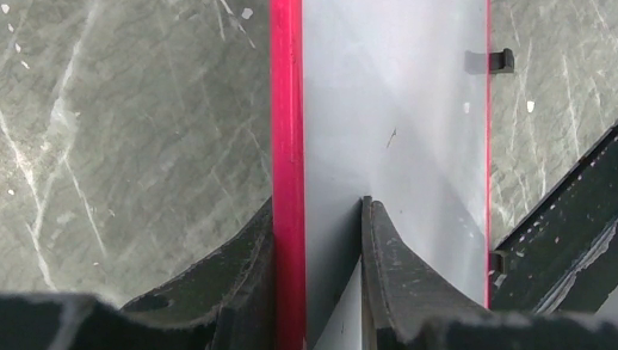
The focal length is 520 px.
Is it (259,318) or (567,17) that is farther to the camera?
(567,17)

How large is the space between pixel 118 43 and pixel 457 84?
0.626ft

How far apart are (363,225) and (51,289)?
22.2 centimetres

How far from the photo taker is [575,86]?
430mm

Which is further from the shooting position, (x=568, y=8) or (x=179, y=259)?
(x=568, y=8)

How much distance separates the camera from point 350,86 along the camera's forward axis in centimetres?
13.4

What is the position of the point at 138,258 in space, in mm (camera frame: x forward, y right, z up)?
(308, -97, -48)

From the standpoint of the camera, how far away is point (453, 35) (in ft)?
0.671

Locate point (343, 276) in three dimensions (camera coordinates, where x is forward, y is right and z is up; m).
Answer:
(0.136, 0.009, -0.026)

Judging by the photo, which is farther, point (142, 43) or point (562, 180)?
point (562, 180)

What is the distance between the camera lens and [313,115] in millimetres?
119

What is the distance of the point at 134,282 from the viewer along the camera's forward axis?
0.308 m

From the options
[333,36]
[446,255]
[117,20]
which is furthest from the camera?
[117,20]

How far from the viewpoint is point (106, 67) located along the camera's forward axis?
29.2cm

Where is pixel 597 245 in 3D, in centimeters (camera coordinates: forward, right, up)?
(44.9, 26.1, -6.4)

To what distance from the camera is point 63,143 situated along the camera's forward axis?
28.8cm

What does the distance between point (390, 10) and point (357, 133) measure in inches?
1.64

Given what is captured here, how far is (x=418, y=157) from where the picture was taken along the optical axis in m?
0.179

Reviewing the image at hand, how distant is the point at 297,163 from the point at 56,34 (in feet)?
0.752

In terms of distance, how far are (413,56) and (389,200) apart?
5.0cm

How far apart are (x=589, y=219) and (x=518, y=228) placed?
0.258ft

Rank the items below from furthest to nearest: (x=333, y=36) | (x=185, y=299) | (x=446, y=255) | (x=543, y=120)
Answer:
(x=543, y=120) > (x=446, y=255) > (x=333, y=36) > (x=185, y=299)

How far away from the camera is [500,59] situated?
0.386 meters
